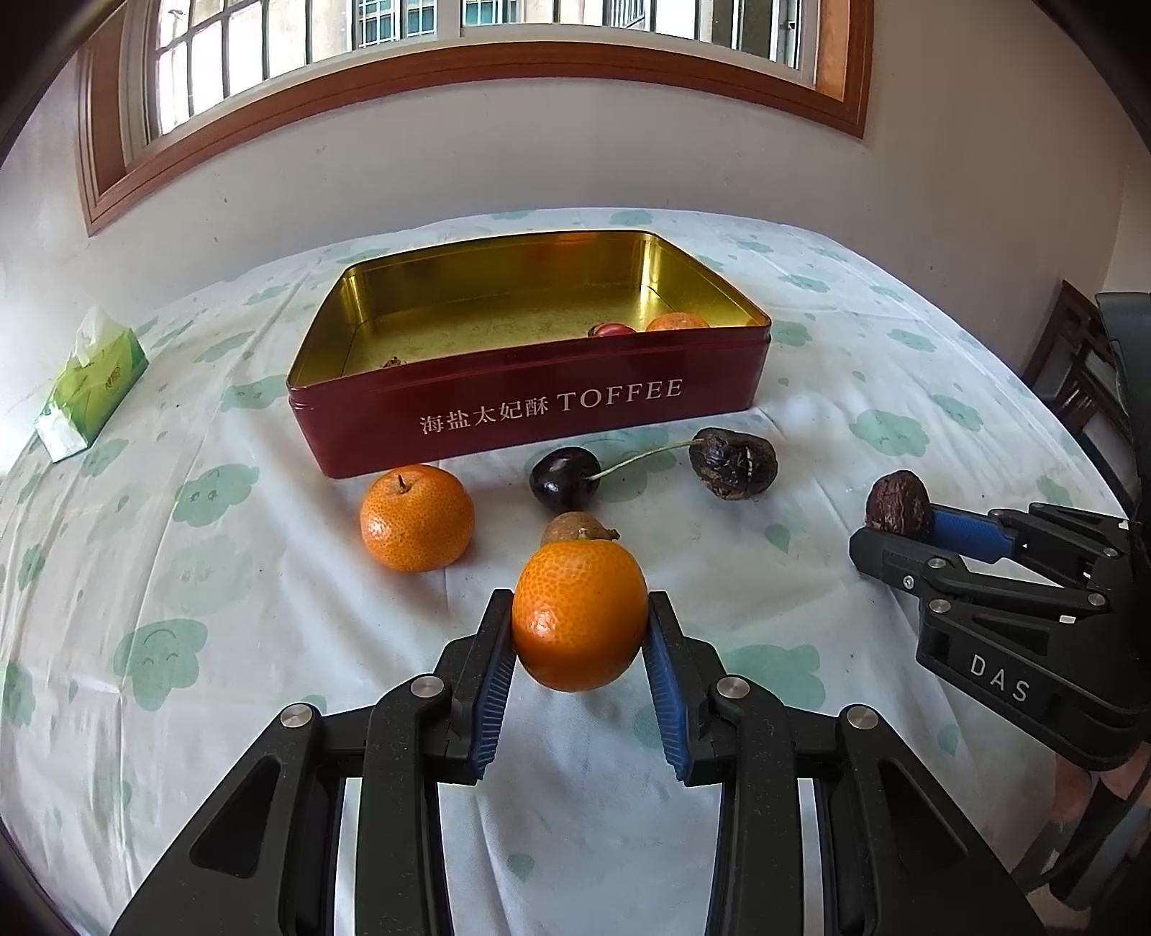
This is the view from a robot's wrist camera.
the dark cherry at pixel <561, 485>, width
Report lengths in centimeters.
The dark cherry at pixel <561, 485>: about 2.7 cm.
how far away is the wrinkled passion fruit at pixel <737, 466> from the camera in this shot
Report lengths in centimeters.
It's 16.4 cm away.
From this vantage point, how far off is the small brown fruit at pixel <897, 502>, in centimeters?
14.2 cm, roughly.
